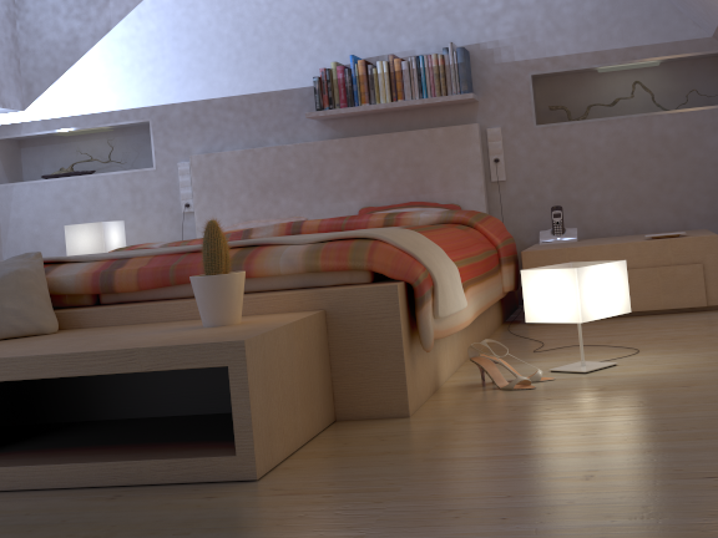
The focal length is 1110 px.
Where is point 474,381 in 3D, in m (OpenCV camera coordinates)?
(0.36, 0.35, 3.50)

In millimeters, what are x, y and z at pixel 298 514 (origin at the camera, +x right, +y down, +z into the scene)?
(-113, 461, 2120)

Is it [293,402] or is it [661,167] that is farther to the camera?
[661,167]

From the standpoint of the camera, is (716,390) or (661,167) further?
(661,167)

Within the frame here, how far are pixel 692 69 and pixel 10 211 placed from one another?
403cm

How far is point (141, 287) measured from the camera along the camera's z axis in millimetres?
3258

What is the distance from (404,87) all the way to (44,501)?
12.3ft

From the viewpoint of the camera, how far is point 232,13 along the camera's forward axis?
6217mm

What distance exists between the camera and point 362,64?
5843mm

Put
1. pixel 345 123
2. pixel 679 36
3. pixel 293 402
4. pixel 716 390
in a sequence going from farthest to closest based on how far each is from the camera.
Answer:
1. pixel 345 123
2. pixel 679 36
3. pixel 716 390
4. pixel 293 402

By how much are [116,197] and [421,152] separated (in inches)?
72.8

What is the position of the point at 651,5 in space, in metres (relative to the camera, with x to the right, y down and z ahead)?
(1.53, -1.38, 5.66)

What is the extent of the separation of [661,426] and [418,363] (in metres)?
0.81

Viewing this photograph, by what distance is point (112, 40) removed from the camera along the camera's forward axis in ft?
21.0

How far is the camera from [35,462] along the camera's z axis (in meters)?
2.59

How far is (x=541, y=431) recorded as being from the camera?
2650 millimetres

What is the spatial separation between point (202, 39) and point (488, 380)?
137 inches

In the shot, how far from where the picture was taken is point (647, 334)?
423 cm

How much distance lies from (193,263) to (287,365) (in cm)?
67

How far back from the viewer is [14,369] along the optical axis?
2.56 metres

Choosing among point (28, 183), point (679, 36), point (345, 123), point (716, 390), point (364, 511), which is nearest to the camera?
point (364, 511)

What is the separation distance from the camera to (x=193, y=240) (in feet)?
17.0
